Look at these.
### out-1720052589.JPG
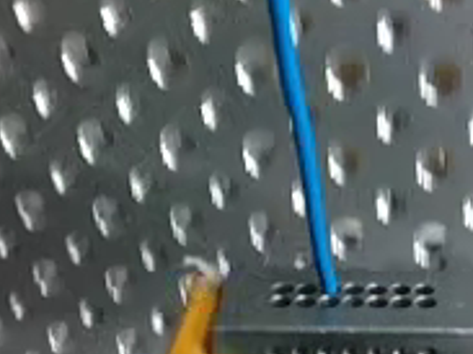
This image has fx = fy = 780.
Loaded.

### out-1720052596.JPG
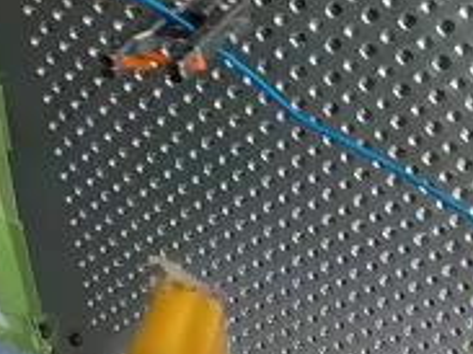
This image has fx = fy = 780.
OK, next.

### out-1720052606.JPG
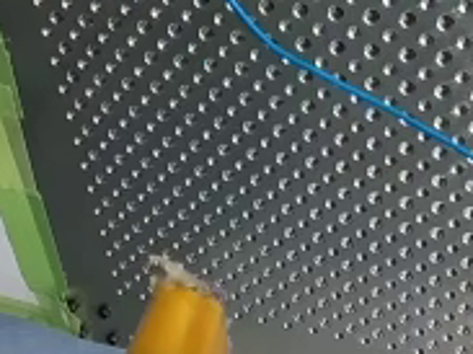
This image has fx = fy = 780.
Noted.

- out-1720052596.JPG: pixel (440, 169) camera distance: 43.7 cm
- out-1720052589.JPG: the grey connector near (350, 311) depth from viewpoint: 11.5 cm
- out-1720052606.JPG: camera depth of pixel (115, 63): 50.1 cm
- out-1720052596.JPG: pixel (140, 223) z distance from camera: 55.9 cm
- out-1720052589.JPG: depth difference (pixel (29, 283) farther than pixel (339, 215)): 3.6 cm
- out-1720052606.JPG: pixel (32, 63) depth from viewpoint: 53.0 cm
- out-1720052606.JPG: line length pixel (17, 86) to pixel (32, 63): 2.7 cm
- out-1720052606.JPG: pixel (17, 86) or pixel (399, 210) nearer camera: pixel (399, 210)
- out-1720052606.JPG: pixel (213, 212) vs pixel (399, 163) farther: pixel (213, 212)
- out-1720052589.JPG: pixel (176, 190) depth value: 19.1 cm
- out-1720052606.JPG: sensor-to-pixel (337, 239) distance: 50.9 cm
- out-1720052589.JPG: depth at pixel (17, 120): 19.5 cm
